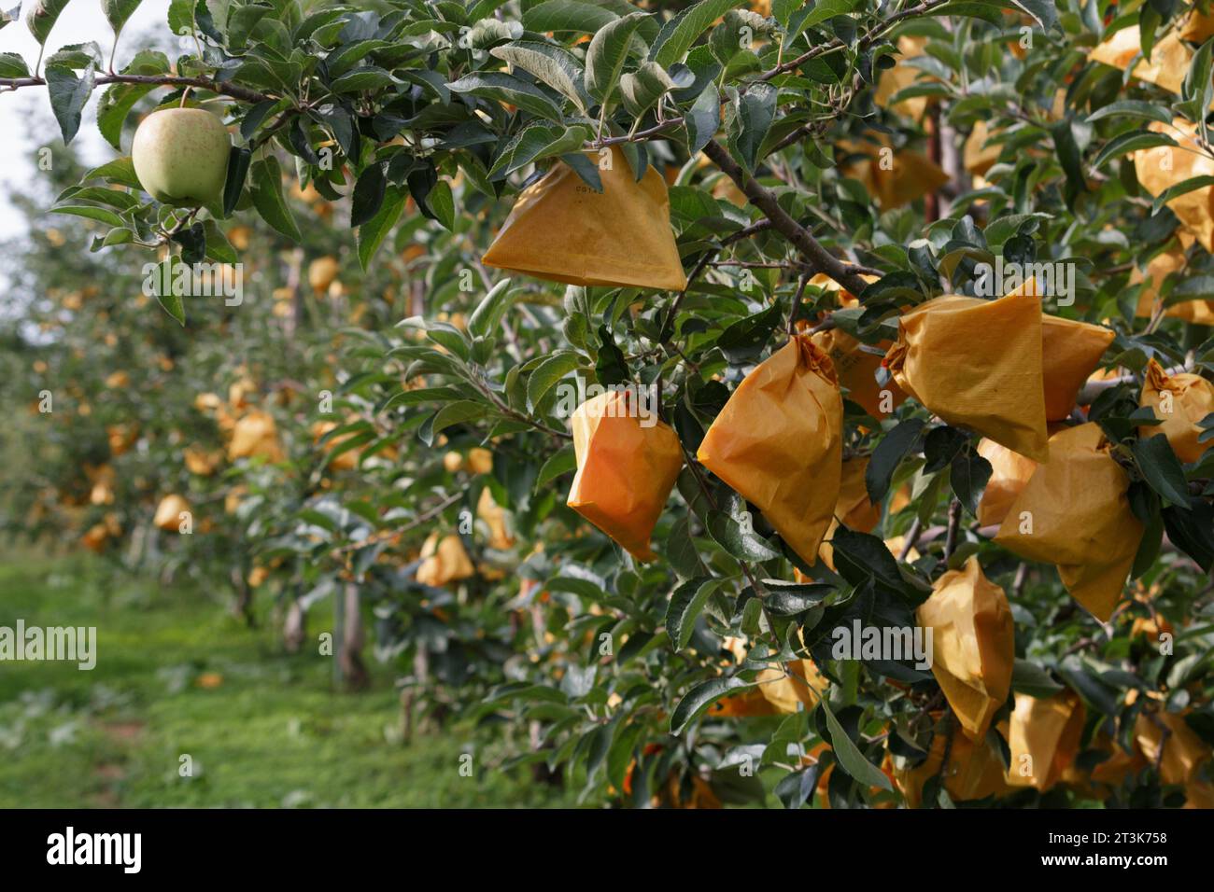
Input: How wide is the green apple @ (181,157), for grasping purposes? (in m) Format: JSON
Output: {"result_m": 0.07}
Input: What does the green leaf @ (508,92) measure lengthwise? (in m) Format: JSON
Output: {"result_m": 0.08}
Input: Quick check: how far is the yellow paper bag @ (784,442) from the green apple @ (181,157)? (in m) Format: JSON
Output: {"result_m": 0.50}
